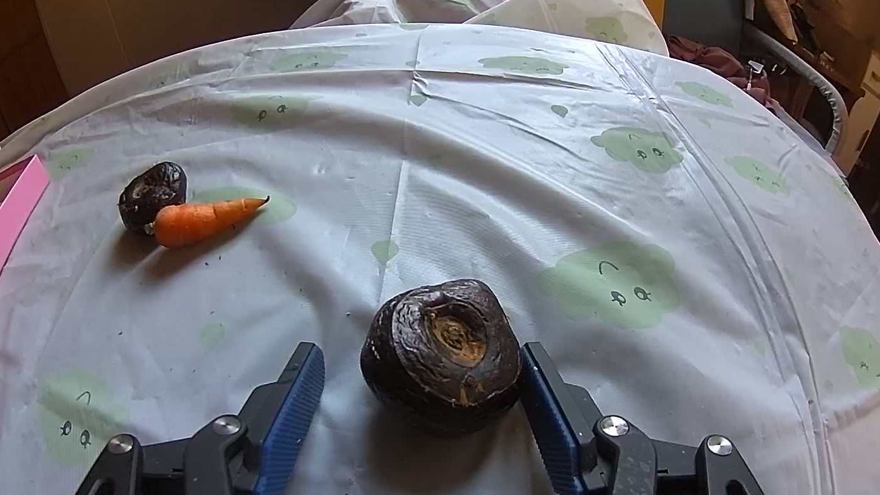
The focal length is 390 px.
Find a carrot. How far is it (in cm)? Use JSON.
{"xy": [179, 225], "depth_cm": 15.2}
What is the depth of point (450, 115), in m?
0.22
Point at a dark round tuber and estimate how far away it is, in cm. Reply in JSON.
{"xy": [440, 352], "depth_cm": 9.7}
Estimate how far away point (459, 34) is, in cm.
32.9
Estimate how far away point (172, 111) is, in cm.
25.8
